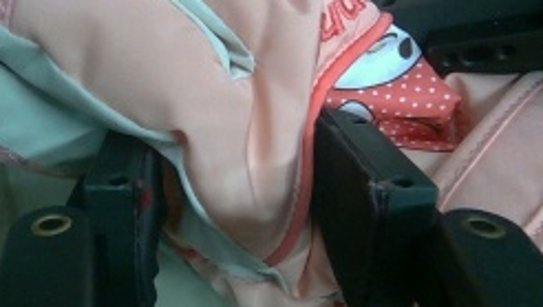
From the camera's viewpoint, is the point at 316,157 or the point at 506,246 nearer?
the point at 506,246

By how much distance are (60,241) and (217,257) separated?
4.3 centimetres

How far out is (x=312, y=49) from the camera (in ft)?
0.297

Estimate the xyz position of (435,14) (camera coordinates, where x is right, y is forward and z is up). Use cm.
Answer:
(3.0, 9.3, 2.6)

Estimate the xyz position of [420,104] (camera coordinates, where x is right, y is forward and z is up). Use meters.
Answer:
(0.030, 0.104, 0.010)

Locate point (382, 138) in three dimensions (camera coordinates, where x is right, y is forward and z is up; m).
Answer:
(0.019, 0.088, 0.003)

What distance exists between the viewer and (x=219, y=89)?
0.084 meters

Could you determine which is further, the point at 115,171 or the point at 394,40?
the point at 394,40

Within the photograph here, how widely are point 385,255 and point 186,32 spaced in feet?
0.157

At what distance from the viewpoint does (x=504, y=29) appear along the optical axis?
9.0 centimetres

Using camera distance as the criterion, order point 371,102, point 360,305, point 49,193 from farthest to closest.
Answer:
1. point 49,193
2. point 371,102
3. point 360,305

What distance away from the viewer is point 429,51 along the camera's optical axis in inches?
3.84

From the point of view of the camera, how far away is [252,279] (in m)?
0.104

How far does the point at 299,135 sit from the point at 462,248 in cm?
3.4

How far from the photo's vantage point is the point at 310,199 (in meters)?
0.096

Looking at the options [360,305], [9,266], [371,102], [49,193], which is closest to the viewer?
[9,266]

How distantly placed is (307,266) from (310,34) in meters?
0.046

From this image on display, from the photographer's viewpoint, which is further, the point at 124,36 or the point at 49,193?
the point at 49,193

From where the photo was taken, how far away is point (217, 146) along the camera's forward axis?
85 mm

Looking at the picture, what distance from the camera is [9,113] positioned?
83 millimetres

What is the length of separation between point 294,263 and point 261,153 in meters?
0.025

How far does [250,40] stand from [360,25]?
0.023m

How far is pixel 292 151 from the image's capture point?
0.298ft
